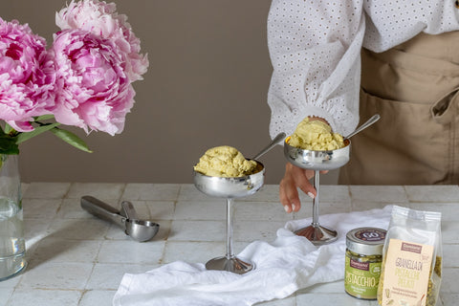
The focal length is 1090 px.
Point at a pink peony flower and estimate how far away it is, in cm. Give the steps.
Pixel: (90, 82)
Opposite edges: (72, 30), (112, 135)
Span in the image = sqrt((112 - 72)^2 + (135 - 30)^2) = 112 px
Physical span ≈ 14.4 cm
Distance = focal length * physical span / span in the image = 1090 * 14.4 / 112 = 140.1 cm
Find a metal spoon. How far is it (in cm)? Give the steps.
Pixel: (271, 145)
Opposite edges: (252, 159), (284, 133)
Span in the image = sqrt((284 - 252)^2 + (159 - 133)^2) = 41 px
Physical span ≈ 6.2 cm
Distance = focal length * physical span / span in the image = 1090 * 6.2 / 41 = 164.8 cm
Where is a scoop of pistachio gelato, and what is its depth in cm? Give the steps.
Pixel: (225, 163)
Opposite edges: (199, 161), (255, 164)
Span in the image = sqrt((255 - 199)^2 + (164 - 161)^2) = 56 px
Physical span ≈ 7.8 cm
Distance = focal length * physical span / span in the image = 1090 * 7.8 / 56 = 151.8 cm
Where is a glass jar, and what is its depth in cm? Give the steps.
Pixel: (363, 261)
Opposite edges: (360, 297), (367, 228)
Span in the image = sqrt((367 - 360)^2 + (297 - 228)^2) = 69 px
Physical span ≈ 9.4 cm
Distance = focal length * physical span / span in the image = 1090 * 9.4 / 69 = 148.5 cm
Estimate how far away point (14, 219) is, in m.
1.571
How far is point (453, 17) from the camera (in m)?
2.003
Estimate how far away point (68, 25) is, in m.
1.460
